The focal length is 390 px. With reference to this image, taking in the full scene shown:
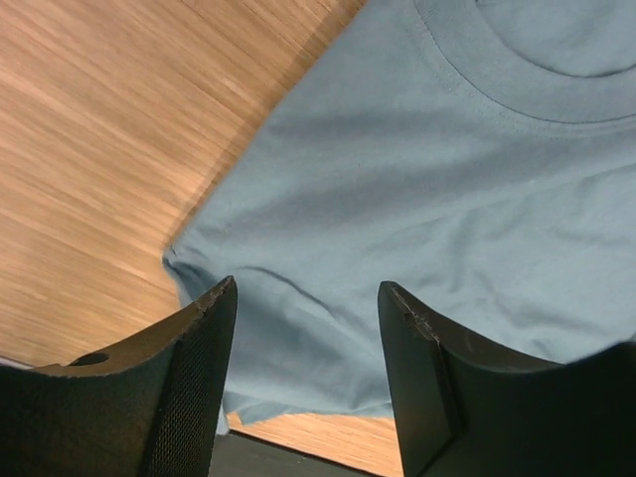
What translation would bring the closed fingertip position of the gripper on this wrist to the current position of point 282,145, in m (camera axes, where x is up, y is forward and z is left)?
(0.064, 0.038, 0.014)

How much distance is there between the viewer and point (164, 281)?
221mm

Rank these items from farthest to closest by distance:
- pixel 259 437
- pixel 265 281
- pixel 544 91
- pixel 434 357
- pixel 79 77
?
pixel 259 437 → pixel 265 281 → pixel 544 91 → pixel 79 77 → pixel 434 357

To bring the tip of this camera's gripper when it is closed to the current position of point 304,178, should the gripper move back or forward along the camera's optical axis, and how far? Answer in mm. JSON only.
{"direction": "forward", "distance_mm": 48}

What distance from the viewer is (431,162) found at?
0.663 feet

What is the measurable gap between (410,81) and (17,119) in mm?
173

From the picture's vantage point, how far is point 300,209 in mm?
207

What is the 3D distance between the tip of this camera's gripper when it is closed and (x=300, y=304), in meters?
0.097

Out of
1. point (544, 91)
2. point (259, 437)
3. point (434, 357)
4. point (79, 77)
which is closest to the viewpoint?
point (434, 357)

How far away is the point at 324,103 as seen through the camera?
0.587 feet

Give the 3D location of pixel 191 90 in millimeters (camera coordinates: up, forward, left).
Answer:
(65, 169, 56)

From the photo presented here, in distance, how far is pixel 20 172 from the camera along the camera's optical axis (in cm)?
17.7

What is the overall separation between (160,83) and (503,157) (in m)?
0.172

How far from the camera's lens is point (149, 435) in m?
0.068

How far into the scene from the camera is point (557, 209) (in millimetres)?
229

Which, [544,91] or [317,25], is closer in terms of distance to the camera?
[317,25]

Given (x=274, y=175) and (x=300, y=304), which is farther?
(x=300, y=304)

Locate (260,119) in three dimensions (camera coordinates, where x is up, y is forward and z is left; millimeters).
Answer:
(56, 179, 27)

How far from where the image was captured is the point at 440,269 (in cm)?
24.3

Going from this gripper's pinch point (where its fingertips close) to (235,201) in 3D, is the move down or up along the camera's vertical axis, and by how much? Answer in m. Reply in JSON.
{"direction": "up", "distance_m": 0.038}

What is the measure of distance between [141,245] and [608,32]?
0.821ft

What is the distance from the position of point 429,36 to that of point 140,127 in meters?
0.134

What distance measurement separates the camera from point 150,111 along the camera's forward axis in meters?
0.171

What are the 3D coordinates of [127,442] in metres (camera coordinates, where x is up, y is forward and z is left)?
(-0.032, 0.062, 0.030)

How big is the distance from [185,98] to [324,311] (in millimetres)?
147

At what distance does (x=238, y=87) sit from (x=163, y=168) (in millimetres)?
53

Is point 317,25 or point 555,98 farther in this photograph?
point 555,98
